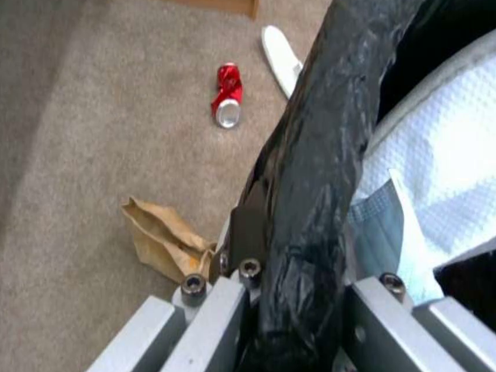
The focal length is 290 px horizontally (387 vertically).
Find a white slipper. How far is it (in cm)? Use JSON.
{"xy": [285, 65], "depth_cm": 69.6}
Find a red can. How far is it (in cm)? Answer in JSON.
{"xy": [225, 106], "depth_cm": 59.1}
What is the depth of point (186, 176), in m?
0.56
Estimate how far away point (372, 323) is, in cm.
7.6
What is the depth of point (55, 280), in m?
0.44
